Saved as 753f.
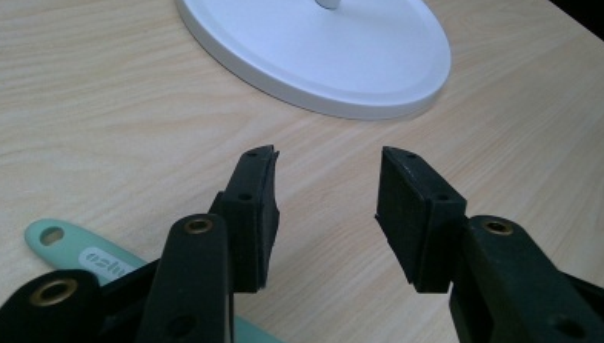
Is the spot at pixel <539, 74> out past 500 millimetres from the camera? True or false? false
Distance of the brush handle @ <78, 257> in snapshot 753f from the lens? It's roughly 114 millimetres from the lens.
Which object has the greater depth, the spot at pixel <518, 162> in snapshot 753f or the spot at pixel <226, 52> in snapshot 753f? My answer is the spot at pixel <518, 162> in snapshot 753f.
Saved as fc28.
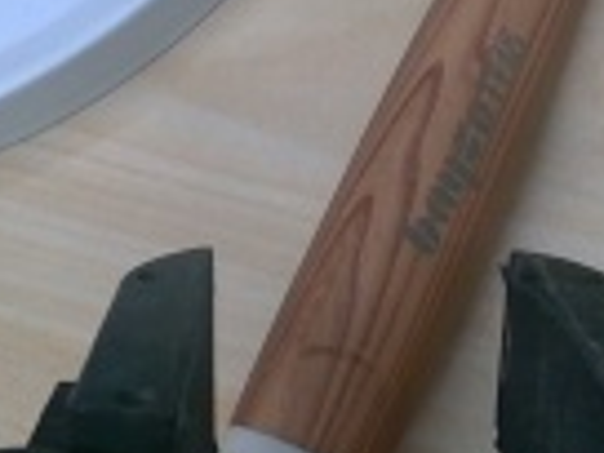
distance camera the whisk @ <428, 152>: 137 millimetres or so.
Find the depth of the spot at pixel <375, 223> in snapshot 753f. Approximately 166 millimetres.
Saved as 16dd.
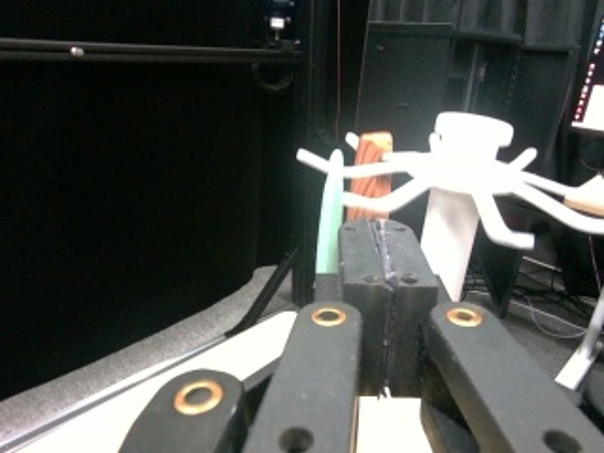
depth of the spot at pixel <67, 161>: Roughly 1102 millimetres.
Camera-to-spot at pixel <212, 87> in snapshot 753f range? The spot at pixel <212, 87> in snapshot 753f sits about 184 millimetres away.
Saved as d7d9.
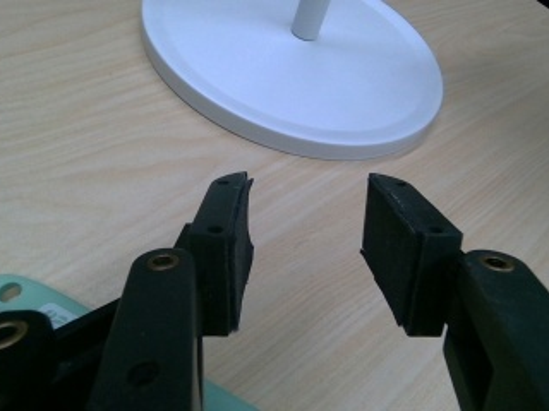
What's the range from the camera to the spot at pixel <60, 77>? Maybe 194 millimetres.
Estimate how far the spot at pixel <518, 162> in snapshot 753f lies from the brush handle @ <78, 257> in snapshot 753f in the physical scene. I'd say 259 millimetres.
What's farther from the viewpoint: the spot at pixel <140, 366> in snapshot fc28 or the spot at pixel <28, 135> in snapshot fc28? Probably the spot at pixel <28, 135> in snapshot fc28.
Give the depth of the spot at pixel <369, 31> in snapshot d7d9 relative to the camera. Its depth is about 281 millimetres.
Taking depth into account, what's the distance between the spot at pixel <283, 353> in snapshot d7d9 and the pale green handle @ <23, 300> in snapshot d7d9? It's about 93 millimetres.
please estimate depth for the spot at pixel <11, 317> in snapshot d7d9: Somewhere near 63 millimetres.
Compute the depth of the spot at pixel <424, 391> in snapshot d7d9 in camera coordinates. The camera is 148 millimetres from the spot at pixel <424, 391> in snapshot d7d9.
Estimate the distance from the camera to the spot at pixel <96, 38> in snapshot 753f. About 178 millimetres from the camera.
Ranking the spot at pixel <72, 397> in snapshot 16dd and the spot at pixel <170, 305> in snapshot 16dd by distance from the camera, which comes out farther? The spot at pixel <170, 305> in snapshot 16dd sits farther back.
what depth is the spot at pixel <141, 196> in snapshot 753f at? It's about 139 millimetres away.
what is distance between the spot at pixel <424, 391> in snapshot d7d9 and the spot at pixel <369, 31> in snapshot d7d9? Somewhere around 247 millimetres.
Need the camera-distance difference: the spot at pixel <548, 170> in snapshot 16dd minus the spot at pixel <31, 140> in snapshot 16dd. 539 millimetres, approximately.
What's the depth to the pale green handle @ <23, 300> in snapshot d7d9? 126 millimetres or so.
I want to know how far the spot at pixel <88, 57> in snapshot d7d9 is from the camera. It's 207 millimetres away.
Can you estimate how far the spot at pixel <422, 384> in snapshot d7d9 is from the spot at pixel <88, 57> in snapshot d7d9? Approximately 232 millimetres.
